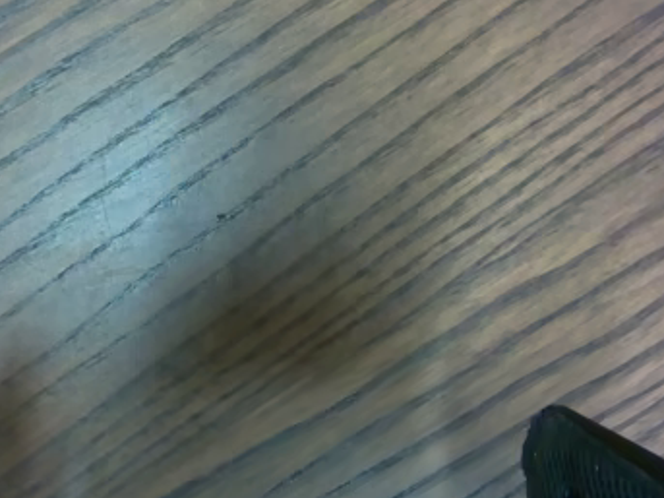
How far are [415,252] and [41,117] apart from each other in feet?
0.314

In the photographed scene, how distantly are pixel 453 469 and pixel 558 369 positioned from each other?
1.37 inches

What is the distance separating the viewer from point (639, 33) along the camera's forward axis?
170 millimetres

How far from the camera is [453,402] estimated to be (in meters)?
0.158

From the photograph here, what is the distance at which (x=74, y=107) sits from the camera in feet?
0.465

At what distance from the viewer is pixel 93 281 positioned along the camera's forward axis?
0.142m

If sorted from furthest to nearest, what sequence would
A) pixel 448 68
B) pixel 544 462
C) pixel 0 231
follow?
pixel 448 68
pixel 0 231
pixel 544 462

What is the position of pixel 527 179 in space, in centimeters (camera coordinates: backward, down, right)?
(-16.3, -1.7, 4.7)

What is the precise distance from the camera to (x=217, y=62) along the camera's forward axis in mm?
149

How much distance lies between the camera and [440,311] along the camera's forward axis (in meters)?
0.158

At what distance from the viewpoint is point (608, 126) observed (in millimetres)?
168

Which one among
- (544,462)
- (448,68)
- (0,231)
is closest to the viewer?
(544,462)

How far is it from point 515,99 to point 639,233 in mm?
45

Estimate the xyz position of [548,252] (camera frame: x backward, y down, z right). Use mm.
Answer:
(-164, 1, 52)

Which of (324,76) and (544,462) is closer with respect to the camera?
(544,462)

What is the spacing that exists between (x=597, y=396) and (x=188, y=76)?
0.125m

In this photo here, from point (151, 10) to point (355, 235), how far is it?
74mm

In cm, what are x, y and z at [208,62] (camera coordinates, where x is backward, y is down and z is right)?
(-14.8, -4.5, -3.0)

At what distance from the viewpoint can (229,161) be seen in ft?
0.488

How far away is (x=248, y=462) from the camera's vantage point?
0.487 feet

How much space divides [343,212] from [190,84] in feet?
0.159

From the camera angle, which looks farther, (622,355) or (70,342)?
(622,355)

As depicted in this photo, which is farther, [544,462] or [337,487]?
[337,487]
